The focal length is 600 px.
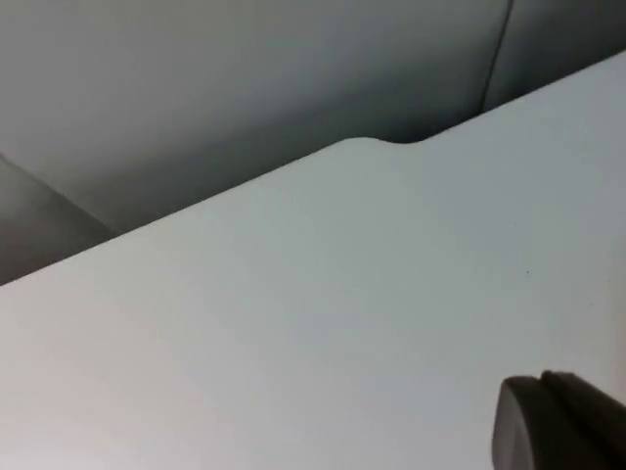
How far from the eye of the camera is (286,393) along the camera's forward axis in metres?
0.459

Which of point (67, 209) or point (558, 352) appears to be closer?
point (558, 352)

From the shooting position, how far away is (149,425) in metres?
0.465

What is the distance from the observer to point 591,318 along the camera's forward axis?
44.7 centimetres

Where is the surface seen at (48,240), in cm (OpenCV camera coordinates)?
(-24.9, -0.5, 56.1)

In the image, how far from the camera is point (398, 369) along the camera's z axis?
454 millimetres

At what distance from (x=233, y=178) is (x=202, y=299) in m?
0.139

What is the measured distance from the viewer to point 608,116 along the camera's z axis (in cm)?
48.8

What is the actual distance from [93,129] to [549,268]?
35.4 cm

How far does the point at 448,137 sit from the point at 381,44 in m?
0.094

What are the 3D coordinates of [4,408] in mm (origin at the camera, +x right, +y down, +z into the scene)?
(-248, 130, 481)

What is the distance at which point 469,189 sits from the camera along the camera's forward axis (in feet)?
1.589

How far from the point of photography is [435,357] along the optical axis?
17.84 inches

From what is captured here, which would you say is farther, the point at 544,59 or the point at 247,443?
the point at 544,59

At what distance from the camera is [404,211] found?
0.486m

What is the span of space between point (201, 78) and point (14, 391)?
0.950ft

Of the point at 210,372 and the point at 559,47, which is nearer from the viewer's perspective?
the point at 210,372

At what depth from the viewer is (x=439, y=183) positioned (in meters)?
0.488

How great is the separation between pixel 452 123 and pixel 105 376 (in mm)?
416

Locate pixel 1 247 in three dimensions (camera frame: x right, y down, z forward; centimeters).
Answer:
(-28.3, 0.1, 54.4)

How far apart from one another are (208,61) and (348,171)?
0.488ft
